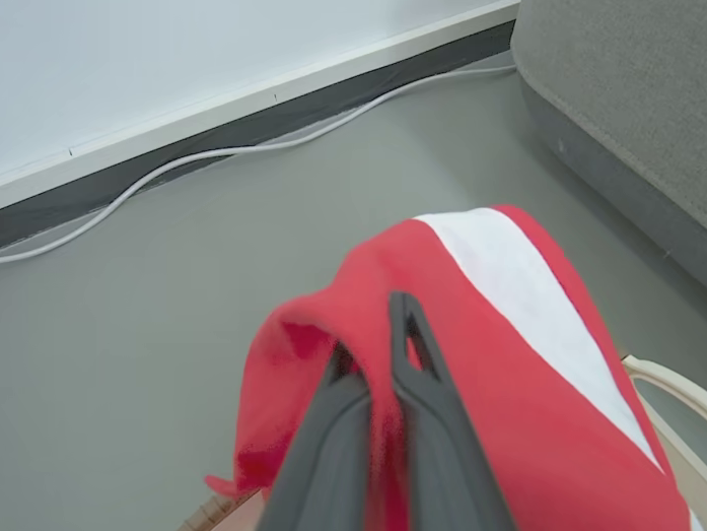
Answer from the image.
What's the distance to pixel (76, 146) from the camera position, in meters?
~0.432 meters

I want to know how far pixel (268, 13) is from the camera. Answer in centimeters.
~44.0 centimeters

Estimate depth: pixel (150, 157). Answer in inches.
~18.4 inches

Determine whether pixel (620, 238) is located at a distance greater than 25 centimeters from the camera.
Yes

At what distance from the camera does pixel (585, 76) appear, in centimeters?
~38.5 centimeters

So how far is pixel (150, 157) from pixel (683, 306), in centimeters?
~49.8 centimeters

